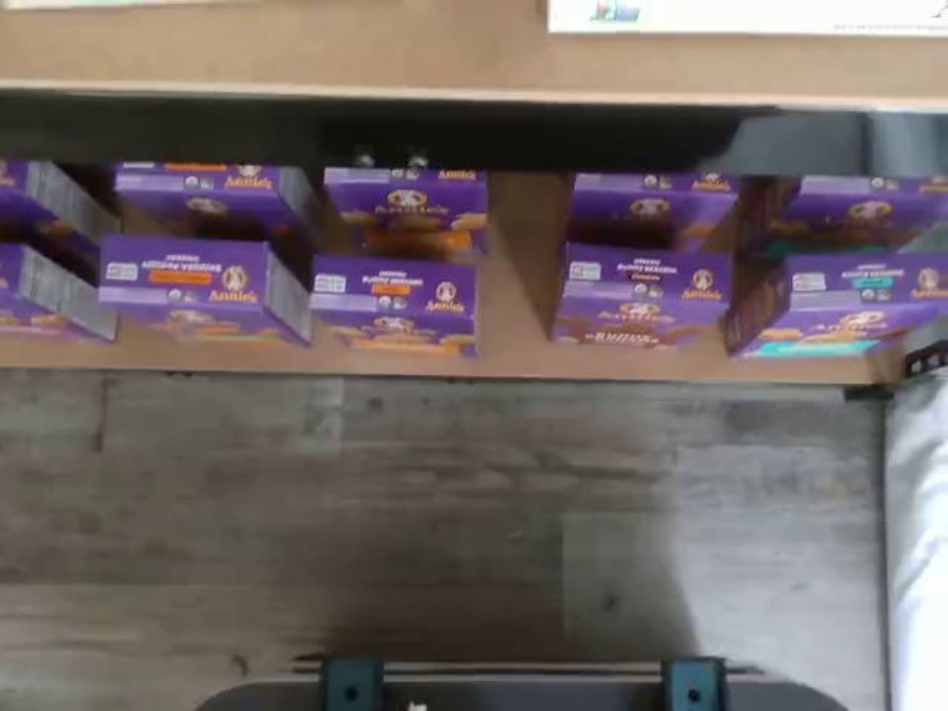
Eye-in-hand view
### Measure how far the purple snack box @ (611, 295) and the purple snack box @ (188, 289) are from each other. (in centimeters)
roughly 34.8 centimetres

